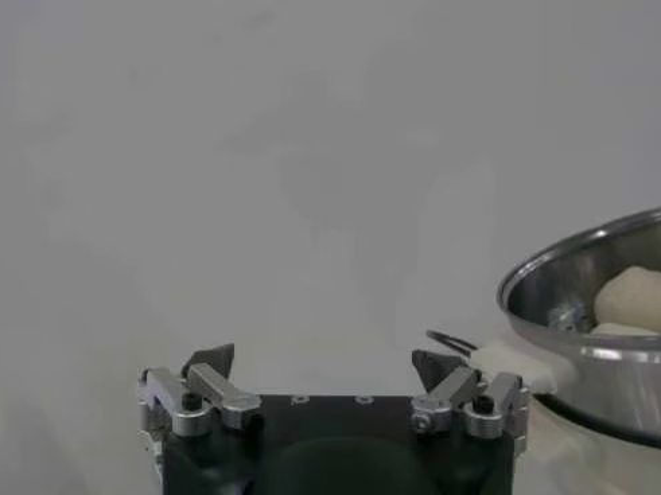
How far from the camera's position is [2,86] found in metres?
0.637

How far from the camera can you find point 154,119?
65.5 cm

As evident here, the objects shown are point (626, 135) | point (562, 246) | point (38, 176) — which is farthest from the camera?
point (626, 135)

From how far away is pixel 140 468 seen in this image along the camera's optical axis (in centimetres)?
65.5

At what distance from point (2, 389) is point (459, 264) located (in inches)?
28.50

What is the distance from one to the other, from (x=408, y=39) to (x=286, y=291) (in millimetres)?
423

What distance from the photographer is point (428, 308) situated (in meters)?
0.696

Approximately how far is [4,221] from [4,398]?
0.270 meters

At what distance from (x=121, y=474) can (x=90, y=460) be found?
51mm

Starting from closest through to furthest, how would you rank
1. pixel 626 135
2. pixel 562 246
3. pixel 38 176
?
1. pixel 562 246
2. pixel 38 176
3. pixel 626 135

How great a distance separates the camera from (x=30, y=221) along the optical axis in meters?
0.638

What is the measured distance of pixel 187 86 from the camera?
0.659m

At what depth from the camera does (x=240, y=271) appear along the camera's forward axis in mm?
671

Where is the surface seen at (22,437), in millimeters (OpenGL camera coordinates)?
(-469, -290, -634)

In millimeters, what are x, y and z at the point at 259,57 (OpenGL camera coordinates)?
(-108, 287, -667)

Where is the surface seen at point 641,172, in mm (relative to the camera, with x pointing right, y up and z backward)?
(483, 116, -724)

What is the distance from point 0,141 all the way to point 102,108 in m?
0.163

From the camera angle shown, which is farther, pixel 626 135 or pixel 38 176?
pixel 626 135

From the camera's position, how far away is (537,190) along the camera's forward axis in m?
0.706

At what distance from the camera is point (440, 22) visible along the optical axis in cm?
68.6

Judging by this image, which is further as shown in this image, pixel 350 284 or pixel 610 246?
pixel 350 284

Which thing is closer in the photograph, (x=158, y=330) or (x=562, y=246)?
(x=562, y=246)

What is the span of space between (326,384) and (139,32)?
0.609 m
